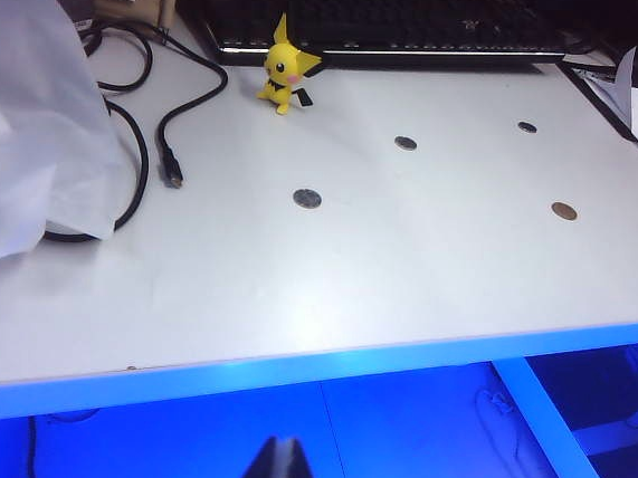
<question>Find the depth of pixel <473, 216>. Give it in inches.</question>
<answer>14.3 inches</answer>
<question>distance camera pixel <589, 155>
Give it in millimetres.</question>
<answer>479 millimetres</answer>
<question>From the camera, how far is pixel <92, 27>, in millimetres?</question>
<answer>418 millimetres</answer>
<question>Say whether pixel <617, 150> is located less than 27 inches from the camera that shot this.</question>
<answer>Yes</answer>
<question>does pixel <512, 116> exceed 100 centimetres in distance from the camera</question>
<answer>No</answer>
